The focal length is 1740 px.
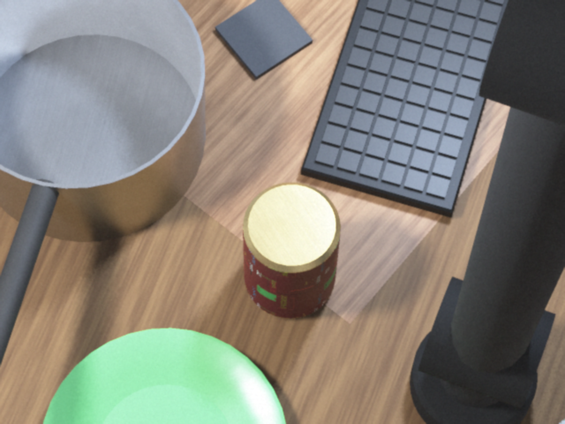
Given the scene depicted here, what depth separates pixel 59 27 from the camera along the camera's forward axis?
1.476 m

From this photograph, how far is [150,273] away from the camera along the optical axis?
55.63 inches

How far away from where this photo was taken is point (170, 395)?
136.8 centimetres

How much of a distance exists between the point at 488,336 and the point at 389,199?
303mm

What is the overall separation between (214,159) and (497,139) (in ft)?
0.781

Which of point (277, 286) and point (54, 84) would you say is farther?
point (54, 84)

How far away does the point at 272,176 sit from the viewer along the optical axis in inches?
57.00

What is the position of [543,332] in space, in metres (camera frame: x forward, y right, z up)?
(1.246, 0.187, -0.086)

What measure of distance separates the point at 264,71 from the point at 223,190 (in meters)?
0.113

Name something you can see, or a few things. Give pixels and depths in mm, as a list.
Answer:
- tile (263, 35): 1493 mm

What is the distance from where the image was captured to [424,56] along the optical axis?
4.838 ft

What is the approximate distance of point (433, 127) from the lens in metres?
1.448

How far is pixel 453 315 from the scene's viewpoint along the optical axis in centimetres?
125.0

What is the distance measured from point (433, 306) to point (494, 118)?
179 millimetres

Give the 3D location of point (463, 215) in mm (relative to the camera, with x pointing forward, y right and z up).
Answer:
(1436, 150, -3)

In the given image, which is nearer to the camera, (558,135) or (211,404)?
(558,135)

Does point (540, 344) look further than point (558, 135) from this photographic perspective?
Yes

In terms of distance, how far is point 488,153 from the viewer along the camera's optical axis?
1458 millimetres
